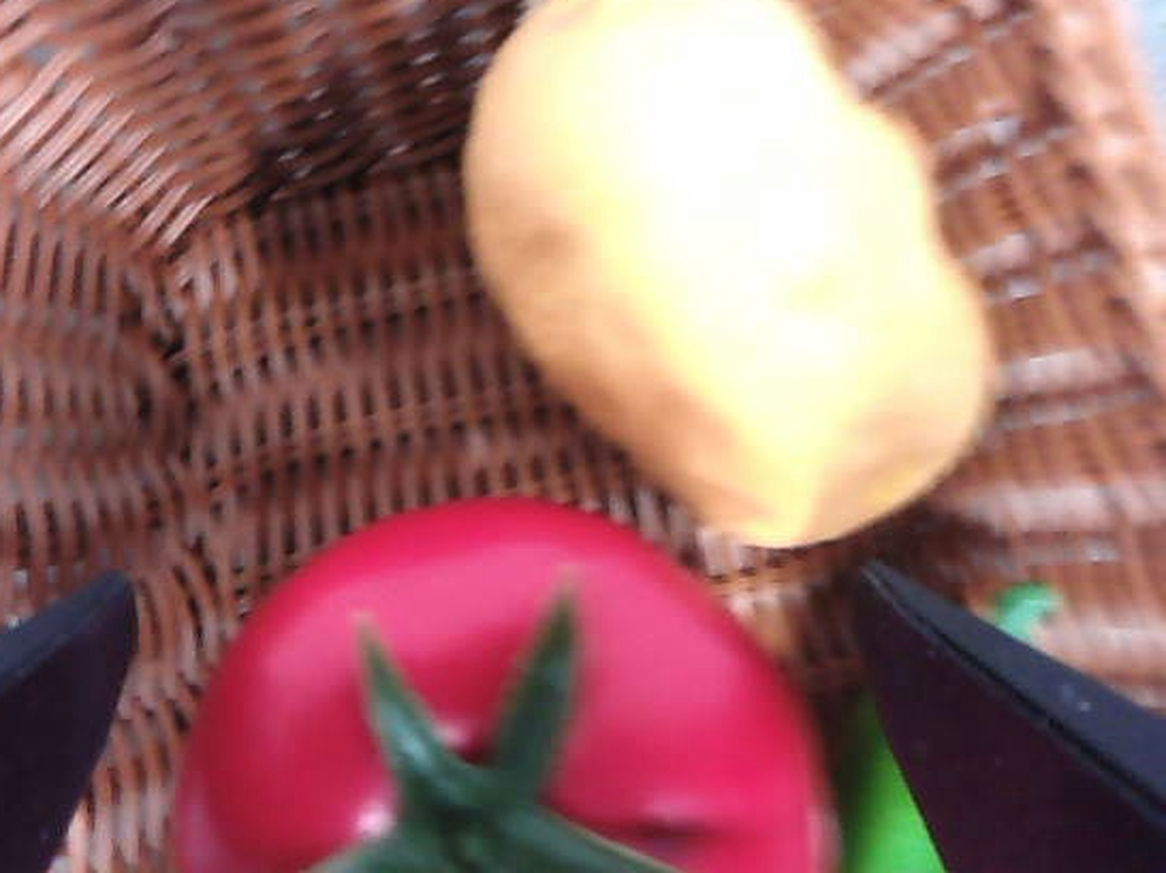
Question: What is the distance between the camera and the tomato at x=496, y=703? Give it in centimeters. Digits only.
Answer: 11.4

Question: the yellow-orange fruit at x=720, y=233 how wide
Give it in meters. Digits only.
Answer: 0.064

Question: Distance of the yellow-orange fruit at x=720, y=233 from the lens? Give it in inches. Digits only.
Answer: 5.2

